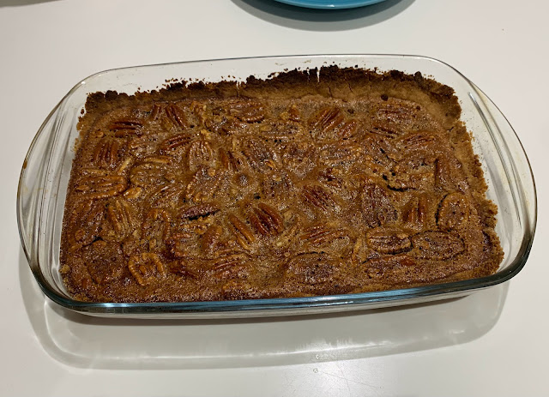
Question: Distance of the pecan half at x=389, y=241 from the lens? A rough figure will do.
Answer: The pecan half at x=389, y=241 appears at a camera distance of 41 centimetres.

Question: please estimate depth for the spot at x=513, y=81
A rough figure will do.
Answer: The distance from the camera to the spot at x=513, y=81 is 53 centimetres.

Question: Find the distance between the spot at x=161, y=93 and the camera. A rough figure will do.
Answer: In this image, the depth of the spot at x=161, y=93 is roughly 48 centimetres.

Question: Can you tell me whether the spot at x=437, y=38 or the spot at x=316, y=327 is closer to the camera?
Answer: When the spot at x=437, y=38 and the spot at x=316, y=327 are compared by distance to the camera, the closer is the spot at x=316, y=327.

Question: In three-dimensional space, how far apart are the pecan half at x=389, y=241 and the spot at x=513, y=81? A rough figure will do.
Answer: The straight-line distance between the pecan half at x=389, y=241 and the spot at x=513, y=81 is 23 centimetres.

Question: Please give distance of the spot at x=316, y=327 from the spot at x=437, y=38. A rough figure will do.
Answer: Going straight from the spot at x=316, y=327 to the spot at x=437, y=38 covers 32 centimetres.

